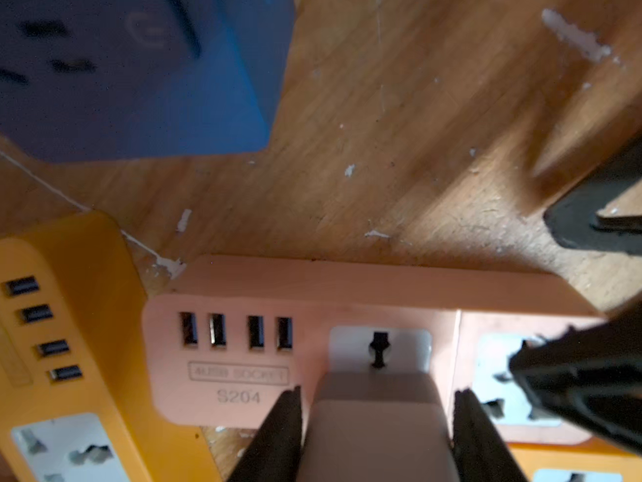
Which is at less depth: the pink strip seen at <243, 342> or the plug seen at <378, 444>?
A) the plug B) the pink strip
A
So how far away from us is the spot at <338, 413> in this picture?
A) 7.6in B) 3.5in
B
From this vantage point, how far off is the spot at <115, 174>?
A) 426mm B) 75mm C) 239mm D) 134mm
D
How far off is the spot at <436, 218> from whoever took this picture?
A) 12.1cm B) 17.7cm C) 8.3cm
A
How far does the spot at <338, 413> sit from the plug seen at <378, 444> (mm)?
13mm
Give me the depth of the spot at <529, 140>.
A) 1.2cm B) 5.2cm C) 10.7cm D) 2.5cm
C
